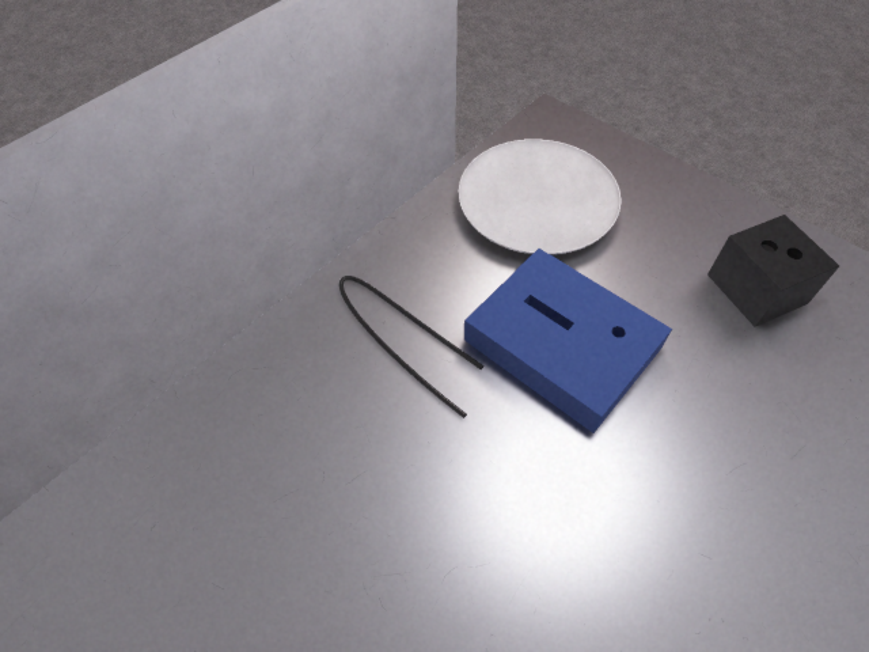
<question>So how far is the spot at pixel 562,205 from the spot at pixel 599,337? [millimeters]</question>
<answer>248</answer>
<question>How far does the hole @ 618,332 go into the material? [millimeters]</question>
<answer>19</answer>
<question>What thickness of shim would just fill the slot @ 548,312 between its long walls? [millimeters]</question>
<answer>14</answer>
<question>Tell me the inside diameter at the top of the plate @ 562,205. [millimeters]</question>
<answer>220</answer>
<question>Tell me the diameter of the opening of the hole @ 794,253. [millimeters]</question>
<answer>18</answer>
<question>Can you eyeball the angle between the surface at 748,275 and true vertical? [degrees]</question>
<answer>0</answer>
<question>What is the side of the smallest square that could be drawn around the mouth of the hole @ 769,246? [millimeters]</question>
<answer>19</answer>
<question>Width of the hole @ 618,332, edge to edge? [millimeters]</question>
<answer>16</answer>
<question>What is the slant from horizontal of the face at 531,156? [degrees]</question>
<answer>22</answer>
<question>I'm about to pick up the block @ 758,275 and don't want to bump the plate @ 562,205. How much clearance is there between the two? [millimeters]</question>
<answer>134</answer>
